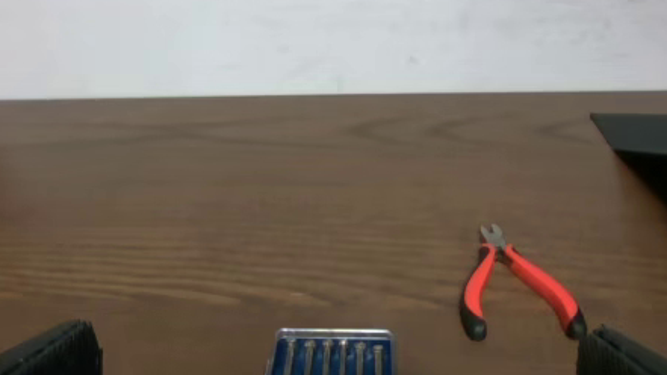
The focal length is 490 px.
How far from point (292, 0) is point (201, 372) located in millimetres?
425

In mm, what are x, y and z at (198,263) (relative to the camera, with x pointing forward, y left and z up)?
(369, 100, -57)

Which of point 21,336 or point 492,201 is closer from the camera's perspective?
point 21,336

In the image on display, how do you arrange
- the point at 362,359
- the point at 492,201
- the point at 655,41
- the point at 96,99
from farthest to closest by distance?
the point at 96,99
the point at 655,41
the point at 492,201
the point at 362,359

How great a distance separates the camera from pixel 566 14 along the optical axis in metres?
0.538

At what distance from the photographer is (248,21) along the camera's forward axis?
1.910 feet

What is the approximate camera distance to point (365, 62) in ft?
1.949

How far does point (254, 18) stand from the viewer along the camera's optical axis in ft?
1.904

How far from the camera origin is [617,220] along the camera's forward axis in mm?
380

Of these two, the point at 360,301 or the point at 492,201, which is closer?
the point at 360,301

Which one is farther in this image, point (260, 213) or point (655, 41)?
point (655, 41)

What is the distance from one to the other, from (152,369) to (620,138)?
1.521 feet

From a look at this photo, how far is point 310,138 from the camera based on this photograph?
0.528 metres

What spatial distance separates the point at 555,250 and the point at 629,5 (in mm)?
339

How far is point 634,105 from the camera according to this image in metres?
0.543

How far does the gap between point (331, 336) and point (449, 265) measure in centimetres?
10.7

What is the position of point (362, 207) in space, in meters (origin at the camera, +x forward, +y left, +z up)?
(0.416, -0.024, -0.017)

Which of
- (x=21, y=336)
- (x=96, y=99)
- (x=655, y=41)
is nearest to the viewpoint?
(x=21, y=336)

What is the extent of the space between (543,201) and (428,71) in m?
0.246

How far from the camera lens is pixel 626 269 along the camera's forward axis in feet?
1.102

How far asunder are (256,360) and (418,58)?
41.5 centimetres

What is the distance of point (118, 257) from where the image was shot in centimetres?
38.2

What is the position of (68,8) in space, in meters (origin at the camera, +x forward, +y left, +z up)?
(0.599, 0.325, 0.220)
